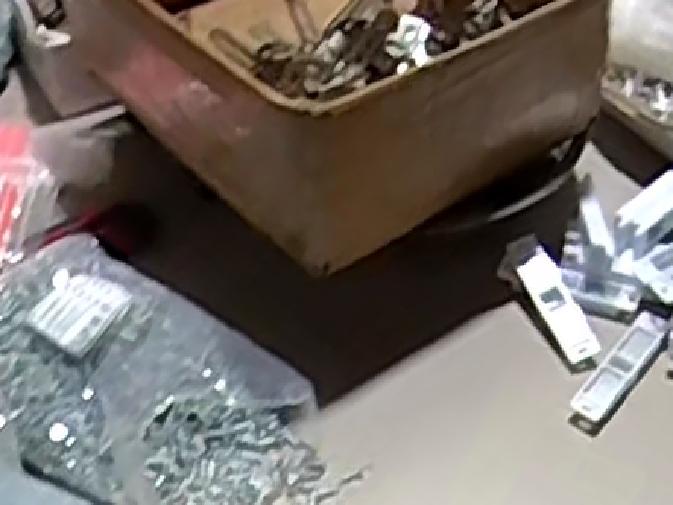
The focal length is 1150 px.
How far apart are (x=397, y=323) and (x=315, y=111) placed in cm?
26.0

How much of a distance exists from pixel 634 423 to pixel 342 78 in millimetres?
283

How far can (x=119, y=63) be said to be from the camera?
748 millimetres

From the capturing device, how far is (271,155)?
63.7cm

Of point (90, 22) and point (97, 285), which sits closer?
point (97, 285)

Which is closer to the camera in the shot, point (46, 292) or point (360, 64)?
point (46, 292)

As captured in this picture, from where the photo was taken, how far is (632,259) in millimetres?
738

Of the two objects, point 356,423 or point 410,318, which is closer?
point 356,423

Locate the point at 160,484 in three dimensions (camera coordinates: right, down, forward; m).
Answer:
(-0.098, 0.130, 0.659)

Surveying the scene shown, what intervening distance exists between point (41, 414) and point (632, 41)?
0.52 m

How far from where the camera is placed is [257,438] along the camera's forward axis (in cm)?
68.4

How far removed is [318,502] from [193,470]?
0.07 meters

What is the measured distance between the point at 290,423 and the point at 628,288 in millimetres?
235

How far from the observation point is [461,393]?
27.73 inches

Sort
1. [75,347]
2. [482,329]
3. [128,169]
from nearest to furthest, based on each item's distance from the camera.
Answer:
[75,347]
[482,329]
[128,169]

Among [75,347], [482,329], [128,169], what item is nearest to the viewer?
[75,347]

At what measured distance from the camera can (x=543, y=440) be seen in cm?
68.6

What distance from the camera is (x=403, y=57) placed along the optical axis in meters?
0.75

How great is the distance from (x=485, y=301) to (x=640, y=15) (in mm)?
272

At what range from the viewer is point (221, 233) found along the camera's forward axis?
0.83 m

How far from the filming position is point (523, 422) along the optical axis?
69.0 centimetres

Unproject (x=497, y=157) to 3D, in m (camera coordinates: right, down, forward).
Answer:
(0.108, -0.064, 0.762)

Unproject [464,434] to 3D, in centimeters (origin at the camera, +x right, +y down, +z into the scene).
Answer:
(7.6, 10.8, 68.3)
